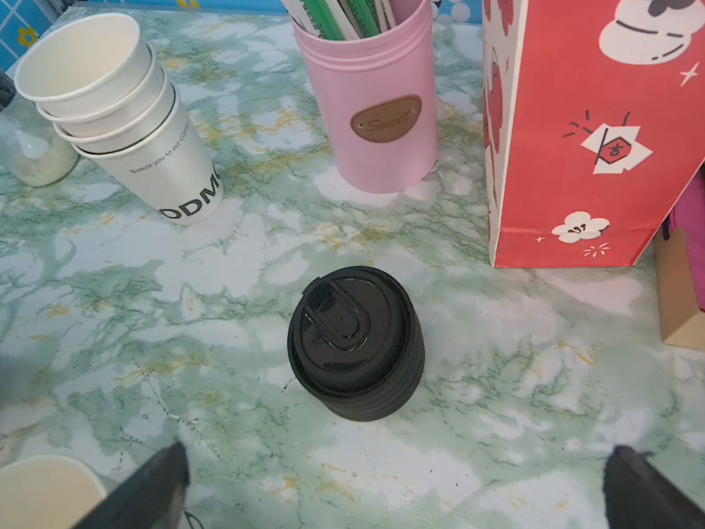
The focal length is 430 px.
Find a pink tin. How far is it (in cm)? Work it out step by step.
Pixel: (365, 117)
Edge pixels: (308, 76), (433, 69)
Size in pixels = sqrt((433 - 308)**2 + (76 - 69)**2) = 125 px
Actual size ~ 9.4 cm
Depth = focal length * actual size / size in pixels = 430 * 9.4 / 125 = 32.3 cm
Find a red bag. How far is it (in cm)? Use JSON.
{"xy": [644, 81], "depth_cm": 20.7}
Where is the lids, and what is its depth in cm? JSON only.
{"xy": [355, 342], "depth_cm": 27.2}
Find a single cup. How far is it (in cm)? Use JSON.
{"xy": [8, 524], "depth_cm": 18.9}
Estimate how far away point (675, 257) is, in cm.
30.4
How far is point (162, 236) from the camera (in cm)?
41.6
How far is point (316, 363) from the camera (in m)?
0.27
